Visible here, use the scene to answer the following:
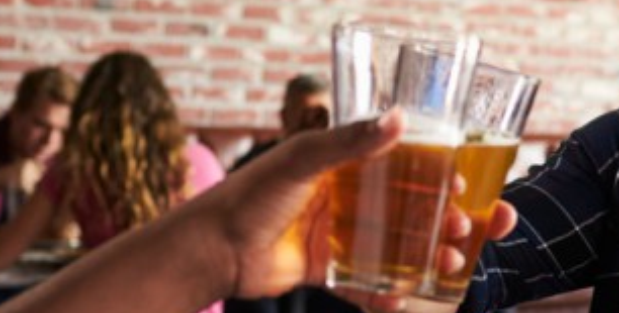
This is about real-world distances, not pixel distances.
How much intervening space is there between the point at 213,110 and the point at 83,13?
1.91ft

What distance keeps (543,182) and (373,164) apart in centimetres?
80

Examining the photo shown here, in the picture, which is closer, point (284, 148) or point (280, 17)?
point (284, 148)

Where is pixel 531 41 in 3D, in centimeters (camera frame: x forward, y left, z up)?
(587, -90, 47)

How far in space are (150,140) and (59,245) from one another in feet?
1.31

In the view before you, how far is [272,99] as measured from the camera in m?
5.44

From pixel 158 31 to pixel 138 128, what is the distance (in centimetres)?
208

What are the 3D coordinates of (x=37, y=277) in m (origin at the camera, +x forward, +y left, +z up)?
(3.16, 0.58, -0.26)

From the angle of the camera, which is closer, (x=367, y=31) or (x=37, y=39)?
(x=367, y=31)

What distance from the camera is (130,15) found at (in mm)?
5222

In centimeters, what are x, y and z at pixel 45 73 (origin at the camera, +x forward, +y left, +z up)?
(398, 71, 22)

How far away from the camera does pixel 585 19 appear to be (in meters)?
5.98

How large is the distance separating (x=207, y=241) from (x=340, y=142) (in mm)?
111

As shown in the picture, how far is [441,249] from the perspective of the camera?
3.27 ft

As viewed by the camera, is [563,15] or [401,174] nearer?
[401,174]

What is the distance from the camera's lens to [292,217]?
0.99 metres

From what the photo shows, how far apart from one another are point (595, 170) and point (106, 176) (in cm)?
162

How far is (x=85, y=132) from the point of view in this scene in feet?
10.5

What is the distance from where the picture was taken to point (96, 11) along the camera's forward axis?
517cm

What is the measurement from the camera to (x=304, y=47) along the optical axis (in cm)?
548

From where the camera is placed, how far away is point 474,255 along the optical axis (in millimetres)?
1032
